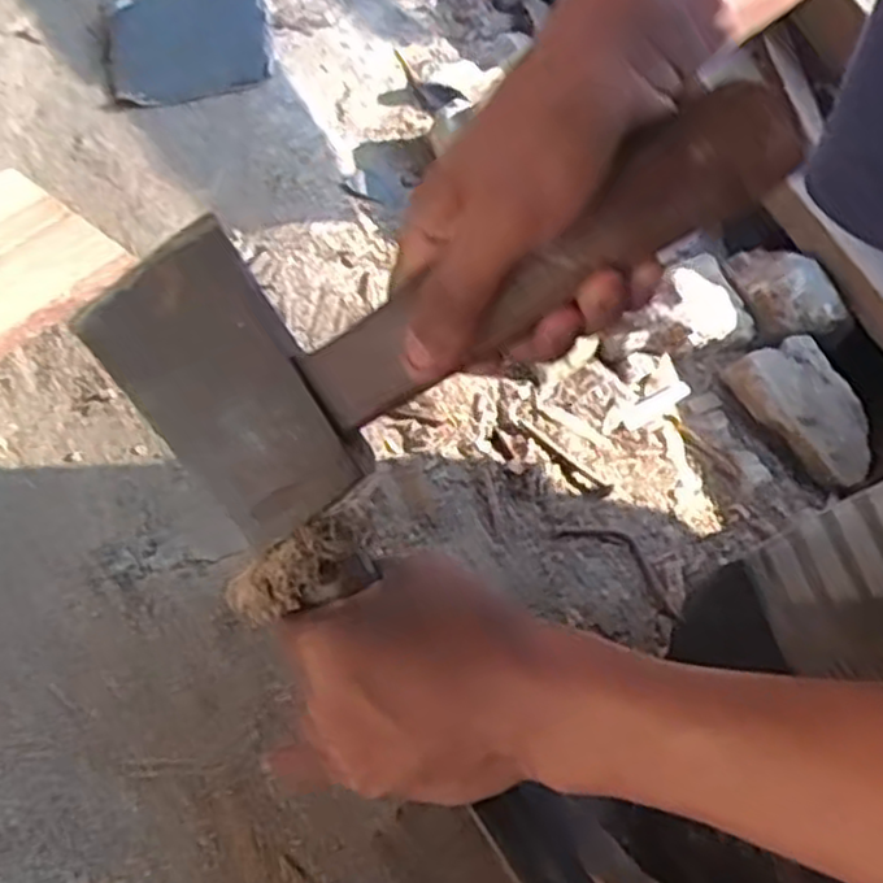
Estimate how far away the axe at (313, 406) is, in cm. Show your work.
Edges: (204, 486), (769, 84)
Real size ~ 23.8 cm
Size in the image = sqrt((769 - 204)**2 + (486 - 84)**2) = 693 px
Focal length ~ 930 px
Distance from the camera = focal length * real size / size in the image = 930 * 23.8 / 693 = 31.9 cm
